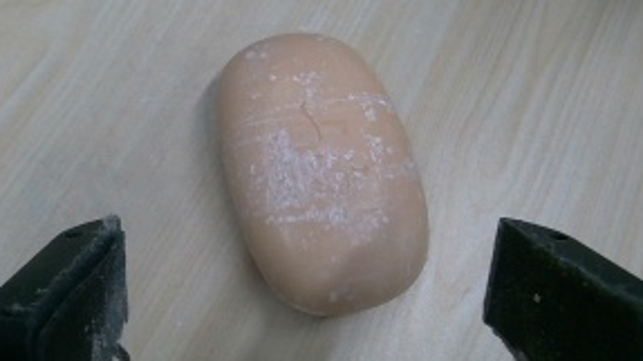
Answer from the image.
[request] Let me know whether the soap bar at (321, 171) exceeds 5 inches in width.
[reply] No.
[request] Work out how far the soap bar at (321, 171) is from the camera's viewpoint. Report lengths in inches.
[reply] Close to 5.5 inches.
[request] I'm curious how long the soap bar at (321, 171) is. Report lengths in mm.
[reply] It comes to about 91 millimetres.
